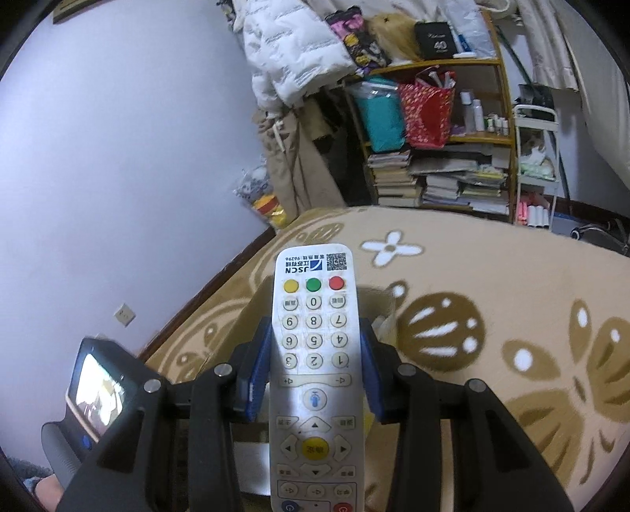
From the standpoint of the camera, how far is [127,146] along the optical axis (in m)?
0.756

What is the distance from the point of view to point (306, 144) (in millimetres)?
1022

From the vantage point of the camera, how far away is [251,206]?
3.941 feet

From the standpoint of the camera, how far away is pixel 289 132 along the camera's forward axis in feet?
3.162

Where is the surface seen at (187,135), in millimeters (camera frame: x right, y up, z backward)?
(-614, 617, -953)

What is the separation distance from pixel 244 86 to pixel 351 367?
4.870ft

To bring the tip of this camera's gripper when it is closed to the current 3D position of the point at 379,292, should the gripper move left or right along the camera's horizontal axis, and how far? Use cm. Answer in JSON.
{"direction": "right", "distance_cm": 5.7}

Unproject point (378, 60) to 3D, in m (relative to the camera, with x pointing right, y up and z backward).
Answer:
(0.268, 0.829, -0.717)

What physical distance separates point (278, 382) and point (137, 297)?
46.87 inches

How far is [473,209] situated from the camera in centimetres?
89.2

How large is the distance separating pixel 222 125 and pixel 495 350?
1.365 metres

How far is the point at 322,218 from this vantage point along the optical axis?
0.598 metres

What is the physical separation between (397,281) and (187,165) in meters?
1.102

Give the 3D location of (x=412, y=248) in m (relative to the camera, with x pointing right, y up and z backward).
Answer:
(0.165, 0.022, -0.382)

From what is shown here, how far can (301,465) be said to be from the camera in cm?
7.6

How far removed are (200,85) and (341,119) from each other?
0.772 m

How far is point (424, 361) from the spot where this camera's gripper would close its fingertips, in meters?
0.185

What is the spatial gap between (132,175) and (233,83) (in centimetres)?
73.5

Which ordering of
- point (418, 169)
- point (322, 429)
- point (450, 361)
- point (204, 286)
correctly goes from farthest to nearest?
1. point (204, 286)
2. point (418, 169)
3. point (450, 361)
4. point (322, 429)

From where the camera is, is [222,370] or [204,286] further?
[204,286]

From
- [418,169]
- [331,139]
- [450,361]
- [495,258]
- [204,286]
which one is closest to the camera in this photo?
[450,361]

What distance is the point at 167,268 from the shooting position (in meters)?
1.040

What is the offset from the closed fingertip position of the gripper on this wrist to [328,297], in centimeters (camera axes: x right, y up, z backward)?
(0.6, 2.0, 1.4)

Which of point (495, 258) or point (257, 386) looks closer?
point (257, 386)

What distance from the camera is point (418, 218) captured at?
442 mm

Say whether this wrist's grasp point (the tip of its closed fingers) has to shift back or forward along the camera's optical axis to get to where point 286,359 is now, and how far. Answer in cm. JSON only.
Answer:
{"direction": "back", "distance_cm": 2.8}

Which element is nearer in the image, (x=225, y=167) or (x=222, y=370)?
(x=222, y=370)
